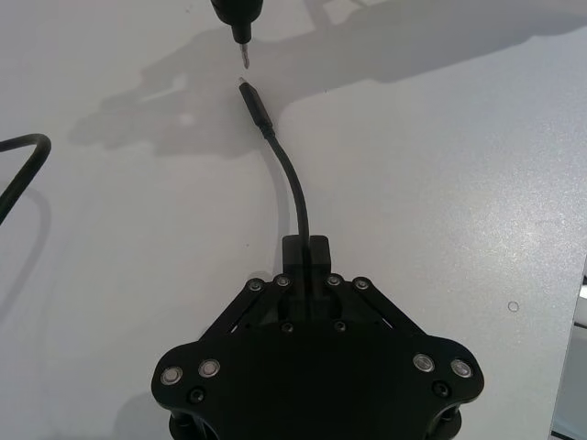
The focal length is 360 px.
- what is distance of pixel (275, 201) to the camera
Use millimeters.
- 252 millimeters
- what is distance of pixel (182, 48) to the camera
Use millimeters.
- 305 millimeters
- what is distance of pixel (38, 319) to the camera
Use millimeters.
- 219 millimeters
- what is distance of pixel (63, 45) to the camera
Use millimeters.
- 312 millimeters
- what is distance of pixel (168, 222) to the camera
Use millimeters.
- 248 millimeters
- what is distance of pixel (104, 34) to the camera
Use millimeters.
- 315 millimeters
